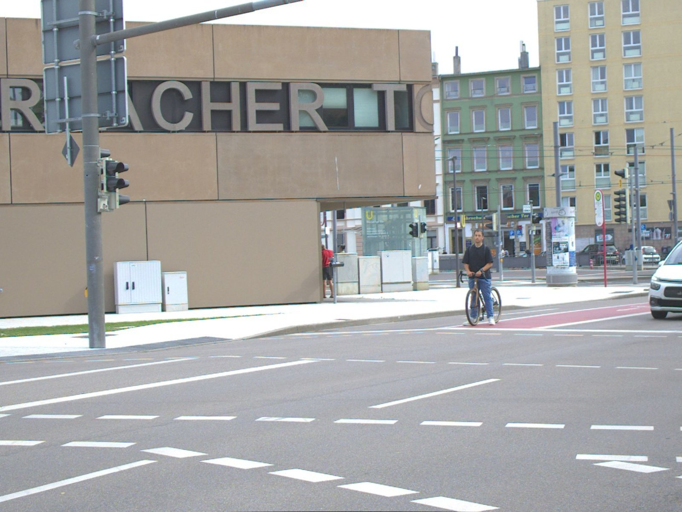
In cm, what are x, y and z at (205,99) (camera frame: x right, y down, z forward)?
(-360, -412, 3874)

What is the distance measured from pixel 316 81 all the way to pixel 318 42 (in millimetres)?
1046

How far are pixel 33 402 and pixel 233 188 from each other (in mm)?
24719

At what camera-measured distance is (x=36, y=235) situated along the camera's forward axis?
121 ft

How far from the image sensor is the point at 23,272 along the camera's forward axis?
36.7 m

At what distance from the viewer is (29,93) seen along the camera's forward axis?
40610 mm

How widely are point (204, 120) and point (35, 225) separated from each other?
208 inches

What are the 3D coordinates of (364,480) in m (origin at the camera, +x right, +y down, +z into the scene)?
(0.15, 1.42, 9.31)

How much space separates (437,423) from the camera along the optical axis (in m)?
12.2

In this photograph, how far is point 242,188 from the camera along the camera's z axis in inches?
1532

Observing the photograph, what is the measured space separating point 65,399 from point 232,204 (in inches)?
964

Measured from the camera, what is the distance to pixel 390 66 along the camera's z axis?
40575mm

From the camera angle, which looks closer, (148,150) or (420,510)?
(420,510)

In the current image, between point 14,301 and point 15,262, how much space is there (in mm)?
952

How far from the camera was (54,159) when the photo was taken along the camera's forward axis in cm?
3703

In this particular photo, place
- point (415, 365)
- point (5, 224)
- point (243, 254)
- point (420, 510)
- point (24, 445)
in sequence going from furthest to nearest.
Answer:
1. point (243, 254)
2. point (5, 224)
3. point (415, 365)
4. point (24, 445)
5. point (420, 510)

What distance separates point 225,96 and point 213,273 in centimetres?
468

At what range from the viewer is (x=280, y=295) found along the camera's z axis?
3927 centimetres

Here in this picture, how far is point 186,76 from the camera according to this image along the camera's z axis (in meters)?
38.4

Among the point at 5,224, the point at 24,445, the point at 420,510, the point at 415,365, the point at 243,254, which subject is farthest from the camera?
the point at 243,254

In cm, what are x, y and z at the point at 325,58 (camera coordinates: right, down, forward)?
(-44, -536, 3985)

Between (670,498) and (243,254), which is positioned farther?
(243,254)

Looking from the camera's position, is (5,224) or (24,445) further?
(5,224)
